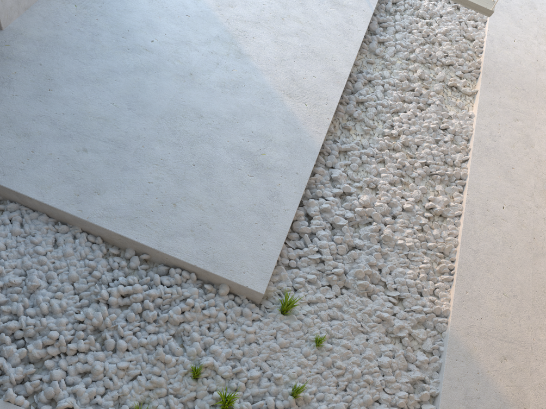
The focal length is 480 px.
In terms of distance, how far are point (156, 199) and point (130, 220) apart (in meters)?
0.15

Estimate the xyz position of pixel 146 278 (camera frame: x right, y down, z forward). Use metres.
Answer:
(-0.50, 0.29, 1.90)

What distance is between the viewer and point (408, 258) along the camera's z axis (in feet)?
7.66

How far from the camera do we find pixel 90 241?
1.97 m

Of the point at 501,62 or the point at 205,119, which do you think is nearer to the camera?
the point at 205,119

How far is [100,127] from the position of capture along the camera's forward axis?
221cm

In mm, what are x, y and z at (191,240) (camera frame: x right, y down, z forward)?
(-336, 151, 1982)

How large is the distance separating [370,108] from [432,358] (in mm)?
1510

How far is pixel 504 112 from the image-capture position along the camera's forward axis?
3.12 meters

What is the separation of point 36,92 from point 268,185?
1.14 metres

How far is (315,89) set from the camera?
2.72 meters

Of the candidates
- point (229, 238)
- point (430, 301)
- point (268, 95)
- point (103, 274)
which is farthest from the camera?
point (268, 95)

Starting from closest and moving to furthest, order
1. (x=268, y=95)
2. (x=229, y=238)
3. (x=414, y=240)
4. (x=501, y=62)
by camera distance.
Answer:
(x=229, y=238) < (x=414, y=240) < (x=268, y=95) < (x=501, y=62)

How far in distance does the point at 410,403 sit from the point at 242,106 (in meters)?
1.61

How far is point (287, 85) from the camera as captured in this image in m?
2.68

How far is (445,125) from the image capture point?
2924 mm

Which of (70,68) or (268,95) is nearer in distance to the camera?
(70,68)

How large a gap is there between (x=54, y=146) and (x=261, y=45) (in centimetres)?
131

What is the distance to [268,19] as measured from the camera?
9.78 feet

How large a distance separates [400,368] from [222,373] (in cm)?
76

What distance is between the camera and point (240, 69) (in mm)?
2666

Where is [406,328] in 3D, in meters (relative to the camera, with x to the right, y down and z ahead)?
(0.59, 0.55, 2.08)

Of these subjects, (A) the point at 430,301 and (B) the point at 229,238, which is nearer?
(B) the point at 229,238
